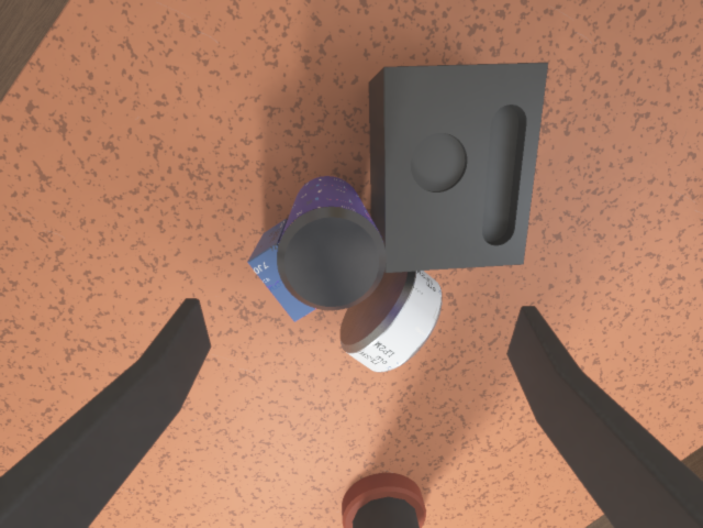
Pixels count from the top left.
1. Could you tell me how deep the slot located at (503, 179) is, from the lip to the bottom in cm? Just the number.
1.0
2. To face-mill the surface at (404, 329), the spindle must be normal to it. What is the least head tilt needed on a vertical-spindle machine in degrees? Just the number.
13
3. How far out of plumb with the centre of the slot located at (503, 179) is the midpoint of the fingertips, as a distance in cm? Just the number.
10.6
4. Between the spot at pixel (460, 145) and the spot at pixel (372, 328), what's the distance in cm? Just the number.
12.9
